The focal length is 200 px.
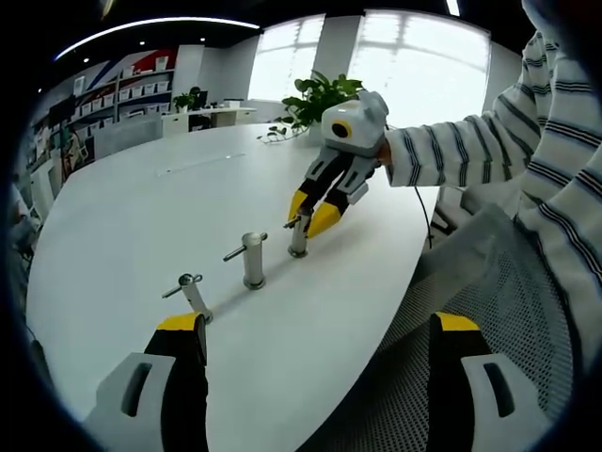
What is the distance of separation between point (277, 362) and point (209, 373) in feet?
0.213

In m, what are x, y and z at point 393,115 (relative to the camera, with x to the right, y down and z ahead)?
(0.972, -1.389, 1.987)

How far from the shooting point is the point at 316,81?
2.286 feet

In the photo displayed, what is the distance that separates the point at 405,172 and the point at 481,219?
0.143 m

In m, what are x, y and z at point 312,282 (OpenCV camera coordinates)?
(-0.001, 0.062, 0.235)

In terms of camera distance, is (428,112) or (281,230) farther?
(428,112)

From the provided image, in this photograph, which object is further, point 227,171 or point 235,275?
point 227,171

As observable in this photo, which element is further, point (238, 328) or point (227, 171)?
point (227, 171)

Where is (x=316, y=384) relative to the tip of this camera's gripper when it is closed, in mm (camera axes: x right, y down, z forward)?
(-1, 77, 22)

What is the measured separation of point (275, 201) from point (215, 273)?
19.7 centimetres

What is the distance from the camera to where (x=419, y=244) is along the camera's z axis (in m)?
0.344

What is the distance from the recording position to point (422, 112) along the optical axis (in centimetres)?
176.9

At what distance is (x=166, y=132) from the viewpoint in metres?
1.908

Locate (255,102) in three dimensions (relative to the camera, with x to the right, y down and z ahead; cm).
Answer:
(-114.7, -253.1, 324.2)

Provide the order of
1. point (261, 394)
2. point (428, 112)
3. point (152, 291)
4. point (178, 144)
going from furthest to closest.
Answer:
point (428, 112), point (178, 144), point (152, 291), point (261, 394)

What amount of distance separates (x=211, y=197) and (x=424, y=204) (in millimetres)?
554

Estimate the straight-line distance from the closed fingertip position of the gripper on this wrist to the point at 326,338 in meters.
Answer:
0.080

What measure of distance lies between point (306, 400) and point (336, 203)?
0.690 feet

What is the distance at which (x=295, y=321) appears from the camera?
0.618 ft

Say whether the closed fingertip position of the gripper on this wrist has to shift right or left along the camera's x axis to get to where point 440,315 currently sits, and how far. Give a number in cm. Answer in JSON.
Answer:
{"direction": "right", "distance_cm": 7.1}

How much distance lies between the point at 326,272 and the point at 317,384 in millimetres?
142

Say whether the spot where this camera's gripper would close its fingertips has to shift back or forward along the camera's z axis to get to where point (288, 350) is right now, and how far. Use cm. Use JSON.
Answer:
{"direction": "forward", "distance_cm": 4.5}

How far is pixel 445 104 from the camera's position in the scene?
5.127ft

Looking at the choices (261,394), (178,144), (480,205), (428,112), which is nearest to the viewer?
(261,394)

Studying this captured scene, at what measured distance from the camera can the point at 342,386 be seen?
0.137m

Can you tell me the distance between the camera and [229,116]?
277.6 centimetres

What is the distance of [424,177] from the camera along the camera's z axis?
0.263m
